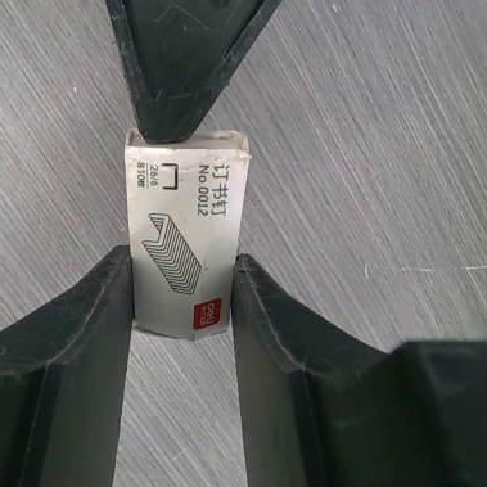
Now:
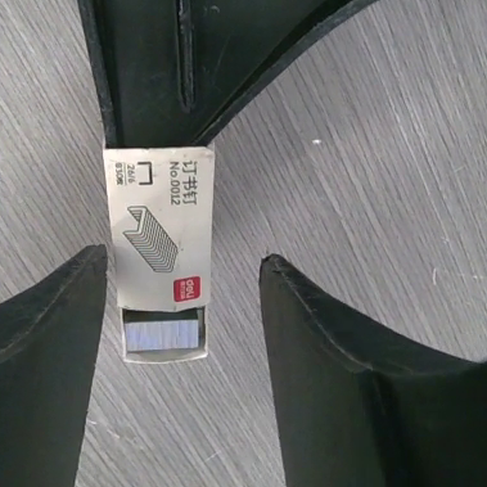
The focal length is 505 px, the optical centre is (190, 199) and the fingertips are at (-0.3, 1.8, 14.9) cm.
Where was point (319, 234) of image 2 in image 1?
[258, 239]
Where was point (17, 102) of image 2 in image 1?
out of view
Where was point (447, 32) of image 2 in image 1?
[353, 57]
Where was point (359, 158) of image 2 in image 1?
[287, 169]
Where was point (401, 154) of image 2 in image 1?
[324, 163]
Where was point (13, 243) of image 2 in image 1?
out of view
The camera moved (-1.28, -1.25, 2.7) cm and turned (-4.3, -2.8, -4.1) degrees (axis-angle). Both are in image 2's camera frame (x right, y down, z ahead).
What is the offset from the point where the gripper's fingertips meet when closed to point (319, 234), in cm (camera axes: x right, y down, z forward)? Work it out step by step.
Match in image 1: (258, 239)
Lens distortion: small
Without the rotation = (258, 239) rotated by (4.3, 2.8, 4.1) degrees = (281, 207)
Disparity in x = 281 - 319 = -38 px
Pixels from centre = 281 - 190 = 91 px
Depth = (focal length * move right - pixels from centre * move ahead) / disparity = (505 * (-1.28) - 91 * 2.7) / (-38) = (-646.4 - 245.7) / (-38) = -892.1 / (-38) = 23.5 cm
Right of the camera = (x - centre x) * depth / focal length = (319 - 190) * 23.5 / 505 = 6.0 cm
Down from the camera = (y - centre y) * depth / focal length = (234 - 199) * 23.5 / 505 = 1.6 cm
From the fingertips = (right, down, depth) - fingertips = (6.0, 1.6, 23.5) - (-0.3, 1.8, 14.9) = (6.3, -0.2, 8.6) cm
Between the fingers? no
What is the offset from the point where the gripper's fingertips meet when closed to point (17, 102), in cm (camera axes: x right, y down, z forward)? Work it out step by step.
Match in image 1: out of view, so can't triangulate
Estimated depth ~ 20.0 cm
Right of the camera = (x - centre x) * depth / focal length = (17 - 190) * 20.0 / 505 = -6.9 cm
Down from the camera = (y - centre y) * depth / focal length = (102 - 199) * 20.0 / 505 = -3.8 cm
From the fingertips = (right, down, depth) - fingertips = (-6.9, -3.8, 20.0) - (-0.3, 1.8, 14.9) = (-6.6, -5.6, 5.1) cm
Between the fingers? no
